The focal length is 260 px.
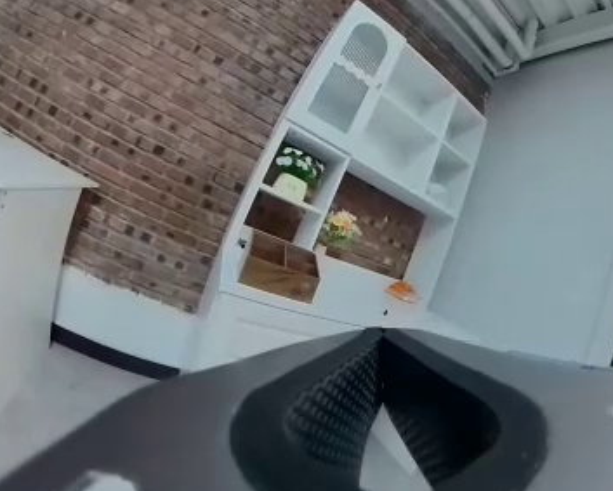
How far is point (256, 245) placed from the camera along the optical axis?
758 mm

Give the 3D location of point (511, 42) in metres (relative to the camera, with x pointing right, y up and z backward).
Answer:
(1.253, 1.309, -1.023)

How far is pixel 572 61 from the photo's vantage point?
0.92 m

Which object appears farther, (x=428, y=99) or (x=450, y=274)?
(x=450, y=274)

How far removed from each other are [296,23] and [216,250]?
119.9cm

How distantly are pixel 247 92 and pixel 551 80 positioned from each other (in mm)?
2014

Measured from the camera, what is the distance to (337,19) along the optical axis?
44.84 inches

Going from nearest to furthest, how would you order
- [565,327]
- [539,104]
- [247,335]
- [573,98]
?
[247,335] → [565,327] → [573,98] → [539,104]

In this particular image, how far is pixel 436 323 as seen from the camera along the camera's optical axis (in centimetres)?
104.3

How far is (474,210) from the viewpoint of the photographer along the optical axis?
1.47 metres

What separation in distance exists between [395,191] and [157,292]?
4.035 feet

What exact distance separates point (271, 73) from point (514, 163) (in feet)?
5.08

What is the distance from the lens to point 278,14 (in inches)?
41.59

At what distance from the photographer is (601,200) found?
75.5 centimetres

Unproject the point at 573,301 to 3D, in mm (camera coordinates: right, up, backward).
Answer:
(1197, -323, -820)

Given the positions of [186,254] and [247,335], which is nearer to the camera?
[247,335]

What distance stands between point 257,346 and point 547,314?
1.28 meters

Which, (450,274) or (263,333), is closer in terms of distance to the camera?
(263,333)

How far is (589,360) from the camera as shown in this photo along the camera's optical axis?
0.70m

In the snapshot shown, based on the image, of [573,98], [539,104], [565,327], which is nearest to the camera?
[565,327]

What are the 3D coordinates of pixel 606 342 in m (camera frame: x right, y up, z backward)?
(1.215, -0.499, -0.643)

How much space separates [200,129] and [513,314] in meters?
1.77

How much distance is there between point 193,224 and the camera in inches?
46.76
